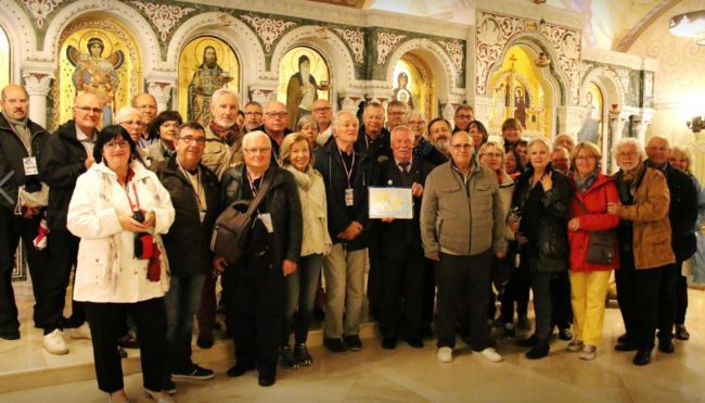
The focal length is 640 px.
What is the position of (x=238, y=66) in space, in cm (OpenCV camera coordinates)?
(-157, -184, 875)

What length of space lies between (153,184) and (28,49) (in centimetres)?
440

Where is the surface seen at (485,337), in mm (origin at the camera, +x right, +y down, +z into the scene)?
(1037, 1058, 4980)

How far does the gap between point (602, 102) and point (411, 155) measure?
9.49 metres

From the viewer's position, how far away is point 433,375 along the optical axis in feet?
15.0

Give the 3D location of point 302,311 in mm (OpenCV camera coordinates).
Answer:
(-371, 807, 4699)

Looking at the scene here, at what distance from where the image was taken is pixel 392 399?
413 cm

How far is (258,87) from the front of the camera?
8.59 meters

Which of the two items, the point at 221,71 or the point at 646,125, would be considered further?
the point at 646,125

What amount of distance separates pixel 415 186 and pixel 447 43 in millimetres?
5824

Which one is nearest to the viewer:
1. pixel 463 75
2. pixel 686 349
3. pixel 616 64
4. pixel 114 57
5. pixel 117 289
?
pixel 117 289

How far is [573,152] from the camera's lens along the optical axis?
5.00m

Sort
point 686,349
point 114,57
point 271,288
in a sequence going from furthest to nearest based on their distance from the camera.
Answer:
1. point 114,57
2. point 686,349
3. point 271,288

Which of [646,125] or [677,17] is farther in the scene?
[646,125]

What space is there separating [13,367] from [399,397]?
2.53 m

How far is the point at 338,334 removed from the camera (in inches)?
199

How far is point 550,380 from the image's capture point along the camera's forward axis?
178 inches

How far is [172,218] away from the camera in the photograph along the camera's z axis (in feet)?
12.1

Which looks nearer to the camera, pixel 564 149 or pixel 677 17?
pixel 564 149

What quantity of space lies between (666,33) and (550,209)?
10571mm

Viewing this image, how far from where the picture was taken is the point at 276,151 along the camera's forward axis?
4805 millimetres

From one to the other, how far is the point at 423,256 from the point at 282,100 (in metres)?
4.74

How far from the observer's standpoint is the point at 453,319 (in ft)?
16.3
